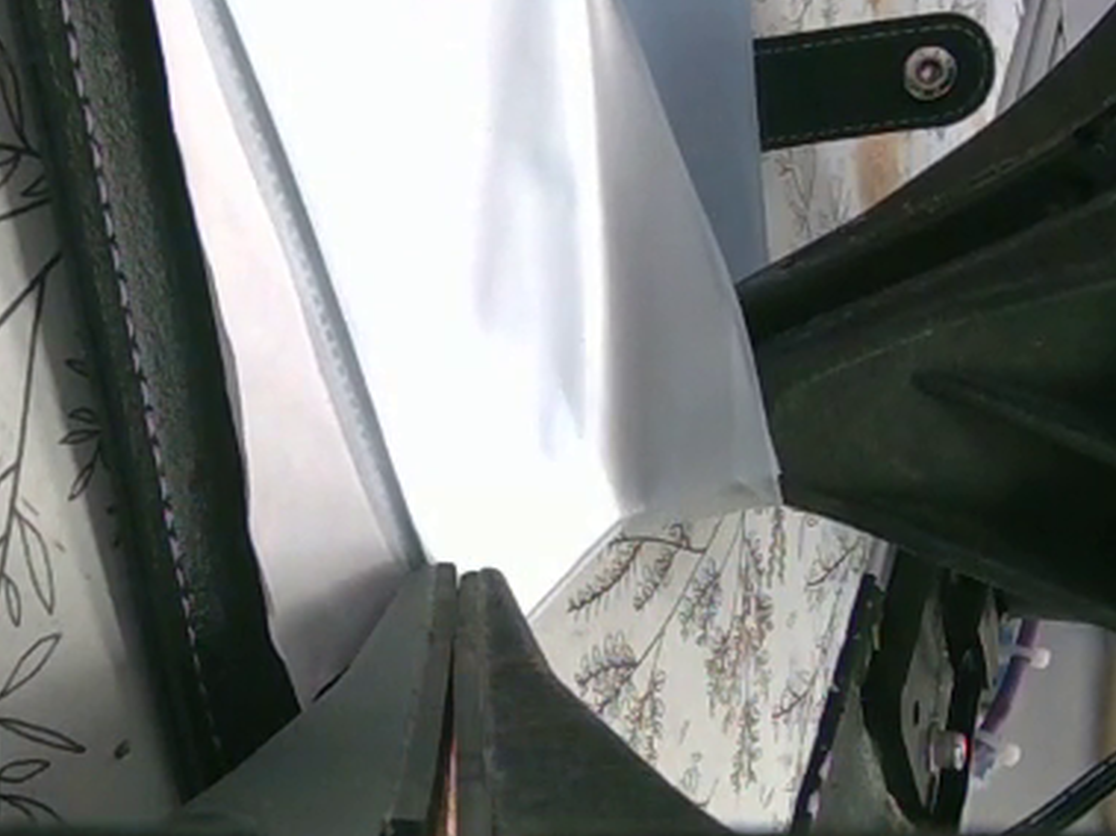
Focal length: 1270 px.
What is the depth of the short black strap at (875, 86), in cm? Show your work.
True size ≈ 1.9 cm
Endpoints: (867, 26), (882, 131)
Size in the image = sqrt((882 - 867)^2 + (131 - 26)^2) = 106 px
Distance from the camera = focal length * true size / size in the image = 1270 * 1.9 / 106 = 22.8 cm
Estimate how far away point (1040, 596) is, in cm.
18.1
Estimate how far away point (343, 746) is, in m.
0.090
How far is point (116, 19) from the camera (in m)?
0.109
